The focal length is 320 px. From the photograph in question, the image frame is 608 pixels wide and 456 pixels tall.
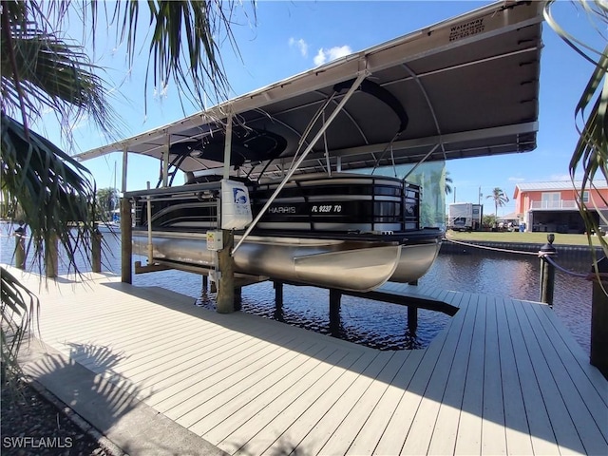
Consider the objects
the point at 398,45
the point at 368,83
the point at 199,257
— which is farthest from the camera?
the point at 199,257

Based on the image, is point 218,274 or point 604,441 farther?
point 218,274

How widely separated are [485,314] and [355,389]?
8.98 ft

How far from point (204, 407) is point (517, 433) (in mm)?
1852

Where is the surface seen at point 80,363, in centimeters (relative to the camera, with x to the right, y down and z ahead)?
(-179, 108, 260)

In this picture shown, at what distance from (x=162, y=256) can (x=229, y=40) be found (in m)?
5.40

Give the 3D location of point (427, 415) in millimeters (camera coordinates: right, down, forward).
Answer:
(756, 1153, 1997)

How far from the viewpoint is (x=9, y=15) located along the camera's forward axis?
1.23m

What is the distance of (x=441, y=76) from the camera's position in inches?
131

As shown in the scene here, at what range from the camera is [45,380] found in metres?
2.29

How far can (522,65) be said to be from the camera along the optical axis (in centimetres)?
291

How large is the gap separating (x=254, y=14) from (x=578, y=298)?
10043 mm

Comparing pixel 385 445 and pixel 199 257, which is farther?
pixel 199 257

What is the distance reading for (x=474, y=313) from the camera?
14.0 ft

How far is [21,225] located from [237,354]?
200cm

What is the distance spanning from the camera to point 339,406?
2.10 meters

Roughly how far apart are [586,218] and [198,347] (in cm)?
300

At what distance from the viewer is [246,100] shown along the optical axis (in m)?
3.69

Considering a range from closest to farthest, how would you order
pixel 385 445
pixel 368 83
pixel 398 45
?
pixel 385 445
pixel 398 45
pixel 368 83

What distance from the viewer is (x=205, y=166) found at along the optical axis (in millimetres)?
7254

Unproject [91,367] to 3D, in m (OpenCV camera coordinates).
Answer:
(-1.66, 1.09, 2.54)

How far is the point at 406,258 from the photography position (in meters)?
3.47

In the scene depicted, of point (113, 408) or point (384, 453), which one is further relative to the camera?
point (113, 408)
